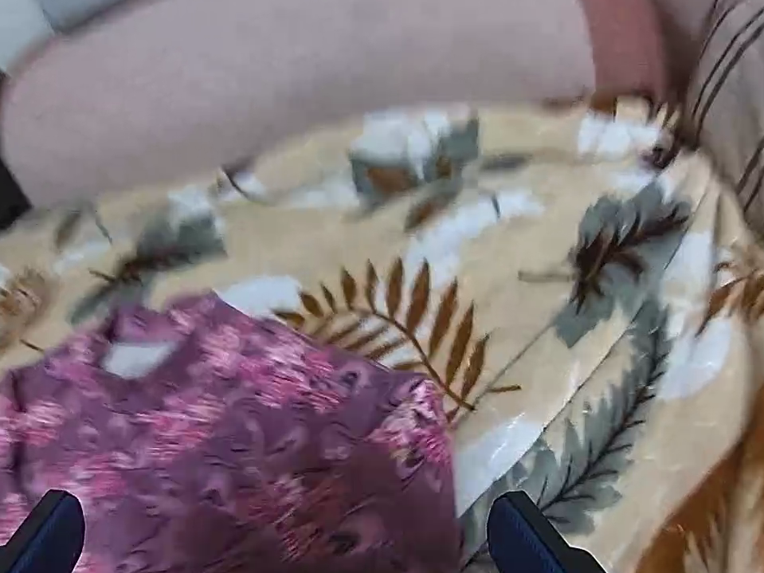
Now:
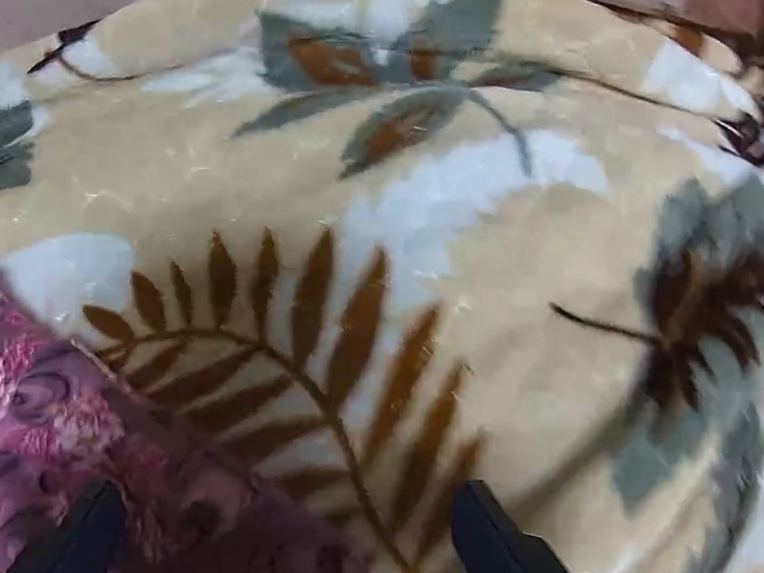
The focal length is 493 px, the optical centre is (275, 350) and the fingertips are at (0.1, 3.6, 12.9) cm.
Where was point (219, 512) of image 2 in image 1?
[359, 375]
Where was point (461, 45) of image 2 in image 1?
[463, 154]
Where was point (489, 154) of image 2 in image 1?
[477, 209]
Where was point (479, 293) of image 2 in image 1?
[477, 273]
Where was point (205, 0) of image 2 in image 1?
[316, 149]
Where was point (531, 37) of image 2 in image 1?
[501, 141]
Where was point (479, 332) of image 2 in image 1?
[479, 289]
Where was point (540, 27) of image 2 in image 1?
[504, 134]
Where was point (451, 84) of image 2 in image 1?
[458, 178]
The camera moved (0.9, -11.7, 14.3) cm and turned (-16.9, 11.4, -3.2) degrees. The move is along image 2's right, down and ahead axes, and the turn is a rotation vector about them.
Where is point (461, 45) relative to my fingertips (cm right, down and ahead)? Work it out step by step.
In image 1: (463, 154)
Lens distortion: large, but it mostly cancels out here
With the camera's turn undone = (463, 154) rotated by (16.9, -11.4, 3.2) degrees = (395, -13)
Disparity in x = 395 - 461 = -66 px
Pixels from centre = 395 - 275 = 120 px
Depth = (focal length * move right - pixels from centre * move ahead) / disparity = (493 * 0.9 - 120 * 14.3) / (-66) = (443.7 - 1716) / (-66) = -1272.3 / (-66) = 19.3 cm
Right of the camera ~ 9.1 cm
Down from the camera ~ -14.8 cm
Offset = (right, down, depth) - fingertips = (9.1, -14.8, 19.3) - (0.1, 3.6, 12.9) = (9.0, -18.4, 6.4) cm
Between the fingers? no
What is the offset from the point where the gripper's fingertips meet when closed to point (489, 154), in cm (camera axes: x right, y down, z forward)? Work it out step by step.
In image 1: (477, 209)
Lens distortion: large, but it mostly cancels out here
With the camera's turn undone = (477, 209) rotated by (16.9, -11.4, 3.2) degrees = (400, 58)
Disparity in y = 58 - 154 = -96 px
Pixels from centre = 58 - 350 = -292 px
Depth = (focal length * move down - pixels from centre * move ahead) / disparity = (493 * (-11.7) - (-292) * 14.3) / (-96) = (-5768.1 - (-4175.6)) / (-96) = -1592.5 / (-96) = 16.6 cm
Right of the camera ~ 8.2 cm
Down from the camera ~ -7.6 cm
Offset = (right, down, depth) - fingertips = (8.2, -7.6, 16.6) - (0.1, 3.6, 12.9) = (8.1, -11.2, 3.7) cm
Between the fingers? no
